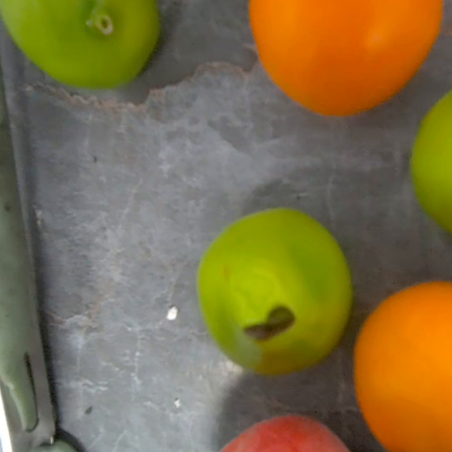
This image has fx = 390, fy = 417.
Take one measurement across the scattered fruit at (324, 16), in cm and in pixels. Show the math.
Physical size: about 3.2 cm
Edges: (250, 16), (442, 16)
Size in pixels = 442 - 250 = 192 px
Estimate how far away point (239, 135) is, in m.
0.10
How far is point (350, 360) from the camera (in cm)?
9.5
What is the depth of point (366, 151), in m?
0.09
